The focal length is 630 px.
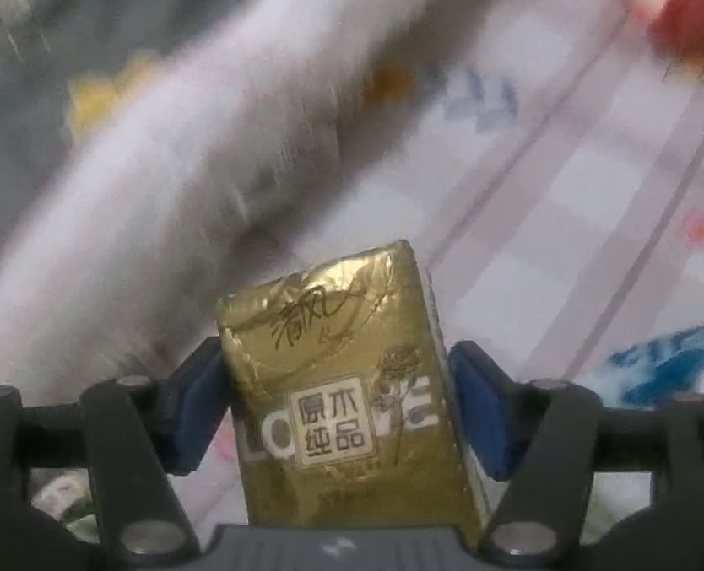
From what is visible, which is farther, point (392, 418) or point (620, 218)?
point (620, 218)

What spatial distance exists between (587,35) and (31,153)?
1.146 ft

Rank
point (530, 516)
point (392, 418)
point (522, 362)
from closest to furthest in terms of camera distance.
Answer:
point (530, 516), point (392, 418), point (522, 362)

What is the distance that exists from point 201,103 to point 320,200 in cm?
7.9

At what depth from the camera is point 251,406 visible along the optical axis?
12.8cm

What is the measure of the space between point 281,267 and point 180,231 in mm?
56

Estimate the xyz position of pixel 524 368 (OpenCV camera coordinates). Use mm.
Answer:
(75, 37, 267)

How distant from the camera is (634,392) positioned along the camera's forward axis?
24.2cm

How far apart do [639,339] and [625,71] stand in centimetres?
17.3

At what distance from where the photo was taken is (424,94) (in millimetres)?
350

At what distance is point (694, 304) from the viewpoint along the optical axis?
10.25 inches

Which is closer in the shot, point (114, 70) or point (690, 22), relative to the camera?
point (690, 22)

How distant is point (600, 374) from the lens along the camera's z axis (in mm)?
255

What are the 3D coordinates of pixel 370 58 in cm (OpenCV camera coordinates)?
(1.0, -11.7, 31.2)

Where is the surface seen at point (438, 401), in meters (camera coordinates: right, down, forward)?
(0.017, 0.023, 0.121)

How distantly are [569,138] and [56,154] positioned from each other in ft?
0.92

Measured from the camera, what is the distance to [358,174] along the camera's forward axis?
331 mm

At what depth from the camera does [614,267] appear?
0.28m

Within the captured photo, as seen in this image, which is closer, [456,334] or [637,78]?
[456,334]

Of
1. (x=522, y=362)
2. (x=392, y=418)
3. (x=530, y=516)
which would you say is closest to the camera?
(x=530, y=516)

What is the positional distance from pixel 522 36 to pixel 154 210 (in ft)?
0.81

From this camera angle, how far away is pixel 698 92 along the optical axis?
31.8 centimetres

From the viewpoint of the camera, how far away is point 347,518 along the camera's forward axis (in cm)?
12.0
